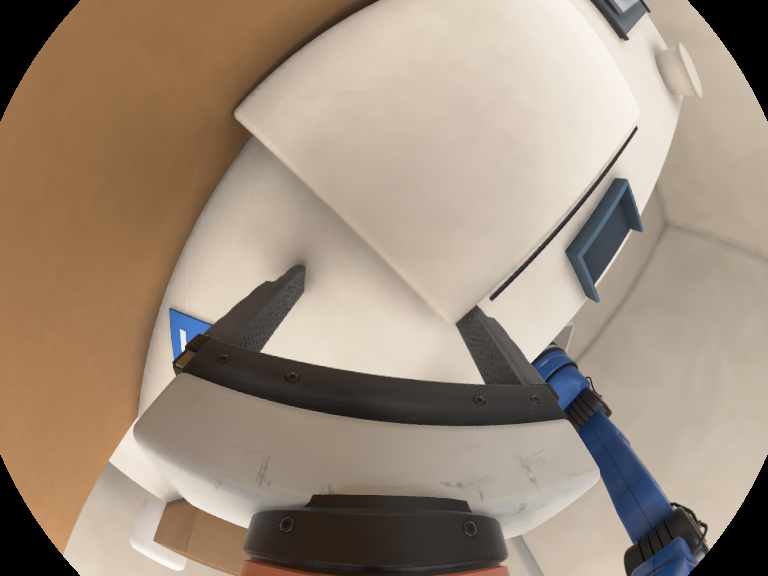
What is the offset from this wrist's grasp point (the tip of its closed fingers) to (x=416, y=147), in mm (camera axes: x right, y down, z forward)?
(21, -85, -78)

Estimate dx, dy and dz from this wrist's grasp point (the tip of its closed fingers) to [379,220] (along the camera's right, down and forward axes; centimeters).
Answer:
(0.0, -4.3, -6.5)

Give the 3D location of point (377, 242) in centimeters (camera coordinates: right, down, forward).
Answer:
(-0.4, -2.7, 14.7)

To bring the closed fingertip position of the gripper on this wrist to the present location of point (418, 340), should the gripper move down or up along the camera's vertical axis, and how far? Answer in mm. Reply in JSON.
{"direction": "down", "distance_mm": 47}

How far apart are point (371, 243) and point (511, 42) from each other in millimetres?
187

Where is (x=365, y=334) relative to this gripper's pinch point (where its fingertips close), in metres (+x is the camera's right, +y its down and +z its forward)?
(-0.015, 0.039, 0.022)

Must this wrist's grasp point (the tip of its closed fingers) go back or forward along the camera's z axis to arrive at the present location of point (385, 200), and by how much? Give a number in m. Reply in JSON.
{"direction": "back", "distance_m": 0.069}

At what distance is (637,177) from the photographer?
19.9 centimetres

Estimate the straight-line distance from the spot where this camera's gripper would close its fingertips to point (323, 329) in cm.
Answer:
6.5

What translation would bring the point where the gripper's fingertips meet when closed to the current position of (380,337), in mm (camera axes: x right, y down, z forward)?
(-1, 43, 25)

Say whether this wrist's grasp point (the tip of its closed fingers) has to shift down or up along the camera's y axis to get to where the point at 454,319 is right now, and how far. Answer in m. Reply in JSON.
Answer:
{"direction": "down", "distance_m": 0.019}

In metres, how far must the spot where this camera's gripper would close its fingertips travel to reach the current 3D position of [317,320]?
0.06

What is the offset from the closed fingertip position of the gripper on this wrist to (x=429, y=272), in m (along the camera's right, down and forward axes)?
(0.031, -0.013, -0.051)

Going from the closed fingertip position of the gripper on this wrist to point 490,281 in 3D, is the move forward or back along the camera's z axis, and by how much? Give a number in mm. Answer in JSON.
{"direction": "back", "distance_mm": 44}

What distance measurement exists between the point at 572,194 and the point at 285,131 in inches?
8.08

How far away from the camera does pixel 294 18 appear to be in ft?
0.24

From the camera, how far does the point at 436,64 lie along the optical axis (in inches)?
4.35

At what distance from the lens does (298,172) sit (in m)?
0.13

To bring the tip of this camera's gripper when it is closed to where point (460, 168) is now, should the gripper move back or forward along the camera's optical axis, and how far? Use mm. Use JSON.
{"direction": "back", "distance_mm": 72}

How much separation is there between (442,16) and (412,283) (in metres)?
0.19
